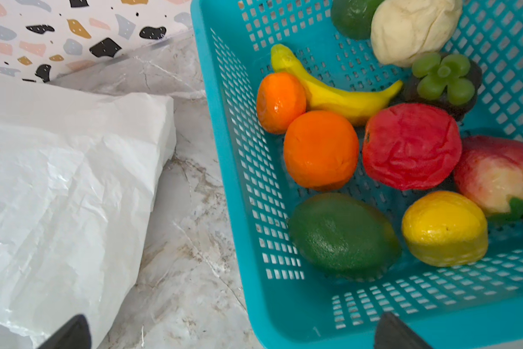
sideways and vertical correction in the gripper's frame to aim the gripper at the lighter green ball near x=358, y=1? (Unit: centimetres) 13.6 centimetres to the right, 9.3 centimetres up.
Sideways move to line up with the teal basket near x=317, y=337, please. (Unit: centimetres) 5.2 centimetres to the right.
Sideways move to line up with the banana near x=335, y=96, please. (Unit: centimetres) 10.7 centimetres to the right.
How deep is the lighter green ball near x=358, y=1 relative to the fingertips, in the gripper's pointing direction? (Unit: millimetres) 280 millimetres.
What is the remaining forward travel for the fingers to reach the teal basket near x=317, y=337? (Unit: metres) 0.047 metres.
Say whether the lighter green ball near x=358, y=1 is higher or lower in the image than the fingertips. Higher.
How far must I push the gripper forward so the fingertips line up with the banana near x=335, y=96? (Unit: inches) 8.9 inches.
